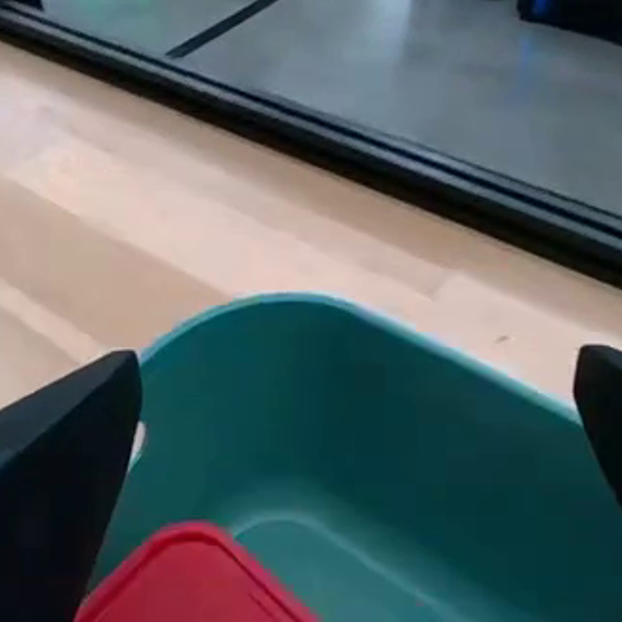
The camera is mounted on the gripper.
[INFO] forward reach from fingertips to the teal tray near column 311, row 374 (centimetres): 5.6
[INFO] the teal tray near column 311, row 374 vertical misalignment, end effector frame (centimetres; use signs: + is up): -2.9
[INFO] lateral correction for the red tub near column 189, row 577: left
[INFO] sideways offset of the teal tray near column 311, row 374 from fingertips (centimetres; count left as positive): 0.5
